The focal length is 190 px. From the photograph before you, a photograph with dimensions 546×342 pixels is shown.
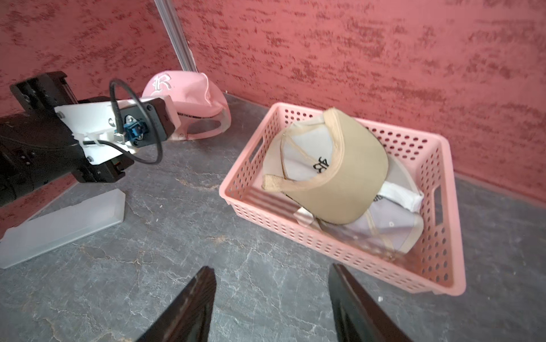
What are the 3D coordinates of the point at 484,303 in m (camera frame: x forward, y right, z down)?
(0.272, 0.305, 0.181)

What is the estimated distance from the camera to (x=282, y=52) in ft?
1.513

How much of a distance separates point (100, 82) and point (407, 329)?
31.15 inches

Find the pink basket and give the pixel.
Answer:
[295,234]

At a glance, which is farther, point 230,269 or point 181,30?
point 181,30

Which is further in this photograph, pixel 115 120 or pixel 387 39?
pixel 387 39

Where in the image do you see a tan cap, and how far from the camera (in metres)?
[349, 174], 0.357 metres

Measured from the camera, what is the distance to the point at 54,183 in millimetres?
494

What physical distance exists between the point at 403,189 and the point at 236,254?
0.997 feet

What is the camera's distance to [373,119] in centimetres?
44.5

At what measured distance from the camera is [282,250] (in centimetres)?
33.8

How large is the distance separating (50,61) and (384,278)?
0.758 meters

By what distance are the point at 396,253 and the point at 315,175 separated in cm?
17.6

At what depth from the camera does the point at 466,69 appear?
304mm

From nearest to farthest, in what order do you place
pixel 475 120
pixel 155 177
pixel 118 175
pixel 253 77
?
pixel 118 175 < pixel 475 120 < pixel 155 177 < pixel 253 77

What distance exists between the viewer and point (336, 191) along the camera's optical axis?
352 mm

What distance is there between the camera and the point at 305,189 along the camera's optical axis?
35.4 cm

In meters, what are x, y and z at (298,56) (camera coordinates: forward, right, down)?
(0.446, 0.068, -0.239)

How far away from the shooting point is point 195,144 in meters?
0.512
